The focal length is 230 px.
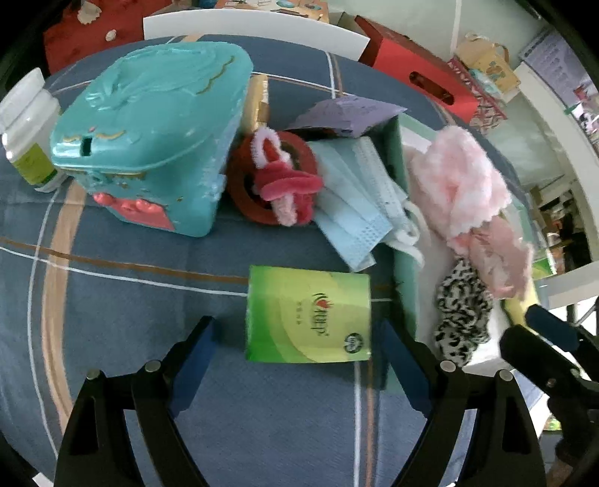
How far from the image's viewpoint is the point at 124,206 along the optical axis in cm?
8.2

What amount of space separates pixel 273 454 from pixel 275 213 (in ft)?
0.466

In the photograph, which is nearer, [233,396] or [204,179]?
[204,179]

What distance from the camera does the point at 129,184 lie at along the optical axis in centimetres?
6.1

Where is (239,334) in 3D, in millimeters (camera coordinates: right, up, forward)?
(-32, -41, 116)

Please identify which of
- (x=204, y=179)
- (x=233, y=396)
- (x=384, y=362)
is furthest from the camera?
(x=384, y=362)

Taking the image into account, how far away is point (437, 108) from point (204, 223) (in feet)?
1.383

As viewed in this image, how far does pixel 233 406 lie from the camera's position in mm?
103

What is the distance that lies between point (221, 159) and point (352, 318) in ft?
0.321

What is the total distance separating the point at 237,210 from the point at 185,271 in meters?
0.048

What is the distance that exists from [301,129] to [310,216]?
0.266ft

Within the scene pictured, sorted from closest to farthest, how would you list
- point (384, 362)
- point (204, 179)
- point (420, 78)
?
1. point (204, 179)
2. point (384, 362)
3. point (420, 78)

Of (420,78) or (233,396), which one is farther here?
(420,78)

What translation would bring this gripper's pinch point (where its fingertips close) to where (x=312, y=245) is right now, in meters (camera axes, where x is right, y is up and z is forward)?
(0.009, 0.042, 0.011)

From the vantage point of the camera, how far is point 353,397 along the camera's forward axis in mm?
120

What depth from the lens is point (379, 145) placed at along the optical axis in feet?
0.618

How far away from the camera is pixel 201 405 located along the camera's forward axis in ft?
0.321

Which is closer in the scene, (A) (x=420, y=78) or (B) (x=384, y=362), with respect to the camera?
(B) (x=384, y=362)

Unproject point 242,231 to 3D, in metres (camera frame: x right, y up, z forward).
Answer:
(-0.033, 0.015, 0.133)

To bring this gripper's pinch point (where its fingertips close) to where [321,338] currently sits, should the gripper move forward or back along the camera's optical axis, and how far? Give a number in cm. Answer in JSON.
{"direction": "back", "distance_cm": 2.6}

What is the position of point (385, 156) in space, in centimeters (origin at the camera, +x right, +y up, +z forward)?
(7.8, 9.1, 18.1)

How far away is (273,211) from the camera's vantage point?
124 mm

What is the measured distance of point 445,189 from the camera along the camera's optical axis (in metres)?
0.137

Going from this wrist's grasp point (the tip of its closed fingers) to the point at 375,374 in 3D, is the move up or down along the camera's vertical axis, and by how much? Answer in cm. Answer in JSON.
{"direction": "down", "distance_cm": 4.0}

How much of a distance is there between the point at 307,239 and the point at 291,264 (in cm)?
2.0

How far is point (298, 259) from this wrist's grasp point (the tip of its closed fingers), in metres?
0.034

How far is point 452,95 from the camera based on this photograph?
36.2 cm
